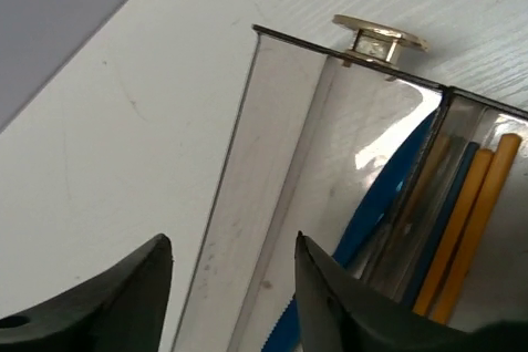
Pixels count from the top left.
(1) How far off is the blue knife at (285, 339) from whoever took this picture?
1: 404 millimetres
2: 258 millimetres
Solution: 2
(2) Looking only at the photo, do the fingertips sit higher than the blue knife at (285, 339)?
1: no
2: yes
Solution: 2
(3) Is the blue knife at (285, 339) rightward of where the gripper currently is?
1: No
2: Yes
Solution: 2
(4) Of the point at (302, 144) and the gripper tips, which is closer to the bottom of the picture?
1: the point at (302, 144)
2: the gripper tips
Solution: 2
